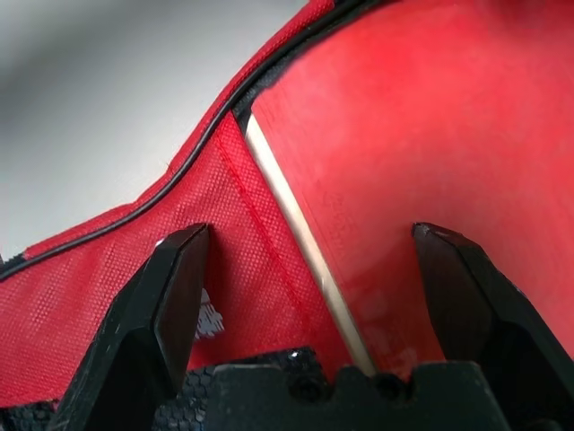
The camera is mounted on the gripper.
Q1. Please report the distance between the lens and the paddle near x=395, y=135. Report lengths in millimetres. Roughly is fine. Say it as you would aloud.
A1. one hundred twenty-five millimetres

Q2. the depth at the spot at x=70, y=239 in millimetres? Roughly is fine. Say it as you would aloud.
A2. one hundred thirty-six millimetres

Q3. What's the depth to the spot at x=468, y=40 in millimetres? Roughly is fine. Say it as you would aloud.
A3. one hundred twenty-five millimetres

